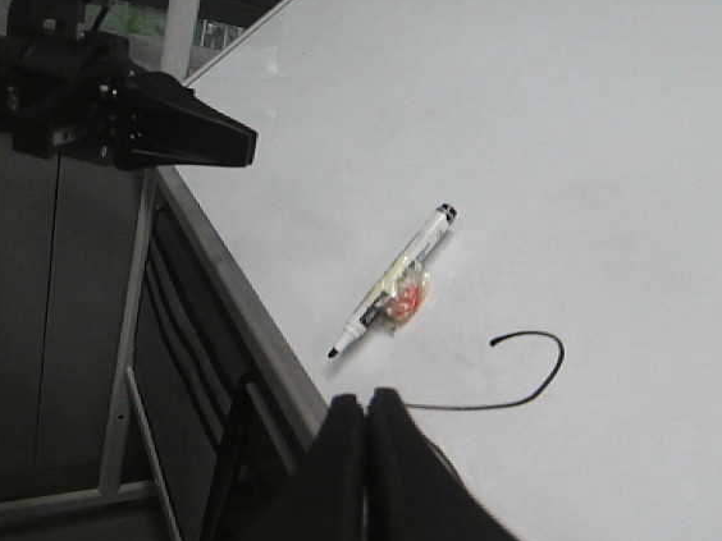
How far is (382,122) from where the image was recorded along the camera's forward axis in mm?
583

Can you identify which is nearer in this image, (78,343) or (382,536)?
(382,536)

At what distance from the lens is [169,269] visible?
2.709ft

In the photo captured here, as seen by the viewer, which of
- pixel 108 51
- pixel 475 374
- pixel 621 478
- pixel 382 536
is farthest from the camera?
pixel 475 374

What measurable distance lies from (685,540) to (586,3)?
43.7 centimetres

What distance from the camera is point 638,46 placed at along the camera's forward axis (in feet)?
1.54

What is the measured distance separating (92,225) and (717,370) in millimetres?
923

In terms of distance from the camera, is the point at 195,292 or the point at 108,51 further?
the point at 195,292

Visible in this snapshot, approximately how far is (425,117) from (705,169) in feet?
0.80

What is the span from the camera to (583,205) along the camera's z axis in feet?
1.34

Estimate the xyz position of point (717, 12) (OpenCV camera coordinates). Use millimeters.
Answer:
(257, -186, 451)

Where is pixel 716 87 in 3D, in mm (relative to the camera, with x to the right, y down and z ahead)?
(234, -120, 413)

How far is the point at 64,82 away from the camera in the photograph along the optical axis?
32.3cm

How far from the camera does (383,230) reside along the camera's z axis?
492mm

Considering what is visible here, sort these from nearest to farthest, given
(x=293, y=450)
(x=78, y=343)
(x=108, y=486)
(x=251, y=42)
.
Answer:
(x=293, y=450), (x=251, y=42), (x=78, y=343), (x=108, y=486)

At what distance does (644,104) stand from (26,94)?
15.29 inches

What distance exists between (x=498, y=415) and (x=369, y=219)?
21.3 centimetres

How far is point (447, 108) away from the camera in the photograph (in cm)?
54.7

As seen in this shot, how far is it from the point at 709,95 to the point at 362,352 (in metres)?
0.28

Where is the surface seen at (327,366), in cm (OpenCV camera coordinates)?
(-2.4, 6.7, 43.6)

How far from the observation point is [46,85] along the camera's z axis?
335 millimetres

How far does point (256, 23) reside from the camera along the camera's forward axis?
87.4 cm
